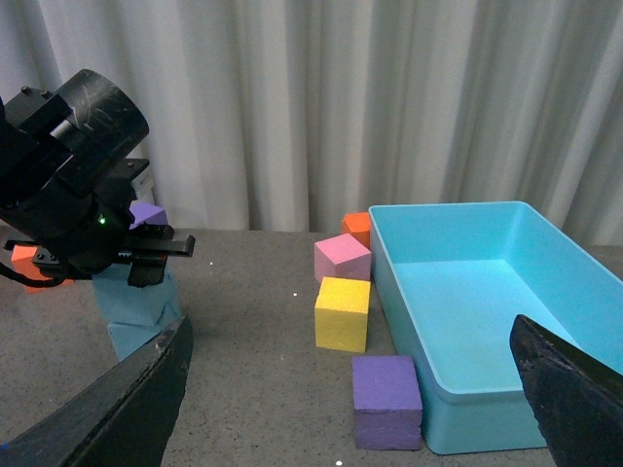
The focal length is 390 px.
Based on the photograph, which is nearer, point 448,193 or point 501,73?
point 501,73

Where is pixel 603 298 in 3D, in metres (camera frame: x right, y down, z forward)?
(0.321, 0.066, 0.423)

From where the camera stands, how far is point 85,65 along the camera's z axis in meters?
0.569

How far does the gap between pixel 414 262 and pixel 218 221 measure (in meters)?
0.357

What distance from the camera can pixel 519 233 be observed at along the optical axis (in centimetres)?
58.3

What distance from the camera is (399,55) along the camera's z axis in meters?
0.614

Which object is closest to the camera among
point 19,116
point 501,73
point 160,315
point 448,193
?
point 19,116

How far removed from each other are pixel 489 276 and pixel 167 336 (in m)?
0.580

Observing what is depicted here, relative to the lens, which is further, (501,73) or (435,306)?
(501,73)

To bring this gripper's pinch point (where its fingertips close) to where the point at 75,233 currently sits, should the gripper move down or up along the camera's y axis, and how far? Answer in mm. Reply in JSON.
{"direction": "up", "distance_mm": 27}

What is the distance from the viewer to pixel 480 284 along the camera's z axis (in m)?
0.567

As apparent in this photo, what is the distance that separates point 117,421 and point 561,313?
55.3 cm

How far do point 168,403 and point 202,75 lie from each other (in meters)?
0.583

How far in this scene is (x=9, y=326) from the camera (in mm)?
502

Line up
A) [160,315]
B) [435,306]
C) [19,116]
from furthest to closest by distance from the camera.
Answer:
[435,306] > [160,315] > [19,116]

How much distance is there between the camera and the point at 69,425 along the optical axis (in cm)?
6.5

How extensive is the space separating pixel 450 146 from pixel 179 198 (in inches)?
18.92

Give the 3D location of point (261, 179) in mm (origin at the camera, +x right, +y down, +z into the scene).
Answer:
(-92, -106, 701)

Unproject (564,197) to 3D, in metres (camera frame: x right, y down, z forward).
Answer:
(0.430, -0.069, 0.656)

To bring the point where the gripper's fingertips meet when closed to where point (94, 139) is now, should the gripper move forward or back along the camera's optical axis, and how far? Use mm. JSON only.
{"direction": "forward", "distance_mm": 165}

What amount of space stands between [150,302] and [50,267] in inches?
3.85

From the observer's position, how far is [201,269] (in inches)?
23.99

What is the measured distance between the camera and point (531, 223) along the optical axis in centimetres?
55.3

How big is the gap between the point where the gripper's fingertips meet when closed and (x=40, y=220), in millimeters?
261

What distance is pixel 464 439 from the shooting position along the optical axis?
333mm

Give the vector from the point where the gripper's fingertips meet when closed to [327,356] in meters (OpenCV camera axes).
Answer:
(0.010, 0.116, 0.354)

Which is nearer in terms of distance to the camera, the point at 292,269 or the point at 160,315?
the point at 160,315
